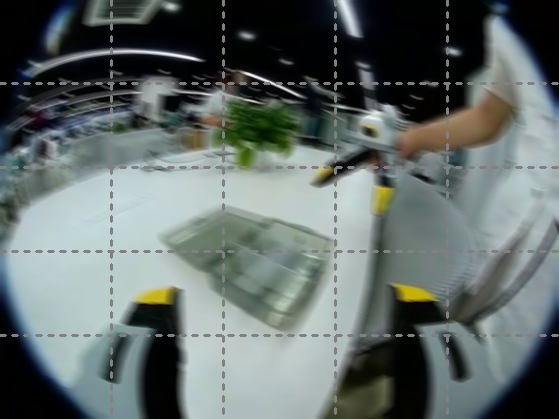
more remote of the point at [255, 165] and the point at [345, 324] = point at [255, 165]
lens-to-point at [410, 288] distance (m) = 0.084
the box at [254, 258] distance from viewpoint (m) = 0.222
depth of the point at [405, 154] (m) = 0.291
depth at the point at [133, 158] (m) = 0.810
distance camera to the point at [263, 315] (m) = 0.185
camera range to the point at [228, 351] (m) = 0.142
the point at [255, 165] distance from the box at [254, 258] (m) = 0.560
